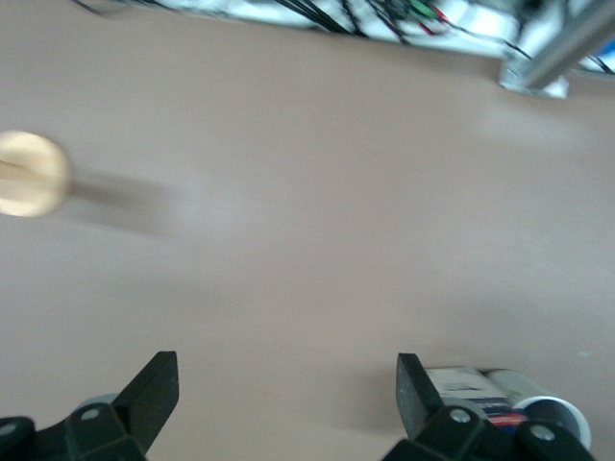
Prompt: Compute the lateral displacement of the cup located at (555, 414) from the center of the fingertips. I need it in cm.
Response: 27.9 cm to the right

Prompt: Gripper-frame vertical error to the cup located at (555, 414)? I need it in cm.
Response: 15.5 cm down

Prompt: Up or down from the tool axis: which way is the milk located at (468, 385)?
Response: Down

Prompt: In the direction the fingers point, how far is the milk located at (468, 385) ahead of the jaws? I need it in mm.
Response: 260 mm

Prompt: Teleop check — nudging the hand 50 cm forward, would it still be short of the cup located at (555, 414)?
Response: No

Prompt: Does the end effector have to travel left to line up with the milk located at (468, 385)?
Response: No

